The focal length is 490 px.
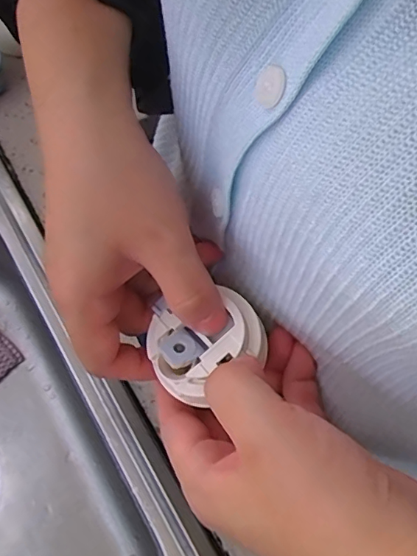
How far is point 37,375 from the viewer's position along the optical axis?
2.051ft

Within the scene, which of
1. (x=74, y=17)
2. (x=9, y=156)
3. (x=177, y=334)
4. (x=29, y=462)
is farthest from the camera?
(x=29, y=462)

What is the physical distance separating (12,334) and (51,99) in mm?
515

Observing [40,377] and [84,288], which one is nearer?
[84,288]

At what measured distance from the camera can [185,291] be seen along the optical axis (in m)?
0.199

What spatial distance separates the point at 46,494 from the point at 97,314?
0.459 meters

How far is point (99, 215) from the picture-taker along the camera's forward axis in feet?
0.625

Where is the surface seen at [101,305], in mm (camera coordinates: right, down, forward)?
(-44, 11, 204)

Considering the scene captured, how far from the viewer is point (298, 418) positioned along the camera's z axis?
0.171 meters

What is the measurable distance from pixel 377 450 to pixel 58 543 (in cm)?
46.3

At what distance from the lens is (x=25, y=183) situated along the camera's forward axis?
0.505 m

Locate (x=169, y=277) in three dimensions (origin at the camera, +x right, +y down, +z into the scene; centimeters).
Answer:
(-1.6, -0.1, 19.8)

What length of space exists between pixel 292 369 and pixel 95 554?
0.443 m

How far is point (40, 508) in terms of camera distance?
573 millimetres

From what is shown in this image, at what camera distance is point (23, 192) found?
19.68 inches

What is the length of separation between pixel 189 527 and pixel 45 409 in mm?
283

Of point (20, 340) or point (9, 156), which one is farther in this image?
point (20, 340)

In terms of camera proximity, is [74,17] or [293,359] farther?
[293,359]

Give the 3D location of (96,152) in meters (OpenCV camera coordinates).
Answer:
(-0.043, -0.048, 0.185)

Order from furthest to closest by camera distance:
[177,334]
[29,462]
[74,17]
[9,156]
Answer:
[29,462], [9,156], [177,334], [74,17]

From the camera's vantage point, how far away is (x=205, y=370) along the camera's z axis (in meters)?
0.213

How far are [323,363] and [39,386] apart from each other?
0.475m

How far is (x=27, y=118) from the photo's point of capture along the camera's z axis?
0.542 metres
